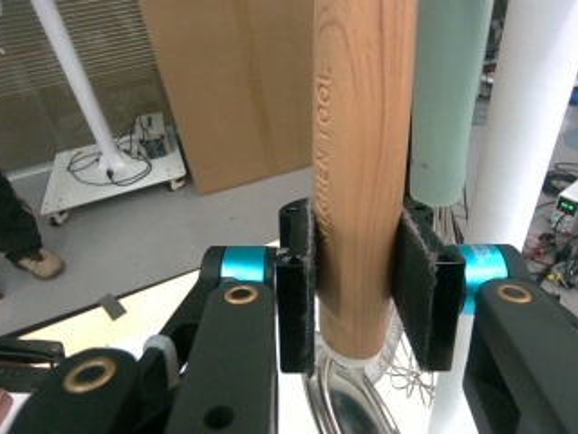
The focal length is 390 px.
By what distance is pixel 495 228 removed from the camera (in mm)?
120

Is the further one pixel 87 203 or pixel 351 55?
pixel 87 203

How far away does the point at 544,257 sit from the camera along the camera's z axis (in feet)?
4.289

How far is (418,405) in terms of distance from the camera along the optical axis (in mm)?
373

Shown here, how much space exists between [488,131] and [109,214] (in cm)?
199.2

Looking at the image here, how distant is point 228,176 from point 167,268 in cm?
56.9

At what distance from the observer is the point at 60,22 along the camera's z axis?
1707mm

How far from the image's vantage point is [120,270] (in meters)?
1.570

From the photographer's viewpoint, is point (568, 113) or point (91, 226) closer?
point (91, 226)

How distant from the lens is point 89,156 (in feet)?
7.270

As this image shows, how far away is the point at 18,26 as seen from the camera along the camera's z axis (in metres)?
1.949

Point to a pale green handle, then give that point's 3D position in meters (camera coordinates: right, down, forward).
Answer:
(448,89), at (0.053, -0.042, 0.126)

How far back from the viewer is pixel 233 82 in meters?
1.675

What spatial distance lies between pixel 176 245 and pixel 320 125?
64.25 inches

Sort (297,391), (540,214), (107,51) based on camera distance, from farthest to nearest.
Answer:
(107,51), (540,214), (297,391)

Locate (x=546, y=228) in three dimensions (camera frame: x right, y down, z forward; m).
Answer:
(0.980, 0.045, 1.430)

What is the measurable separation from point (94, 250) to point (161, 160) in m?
0.602

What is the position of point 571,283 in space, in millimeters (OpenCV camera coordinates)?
(904, 211, 1194)
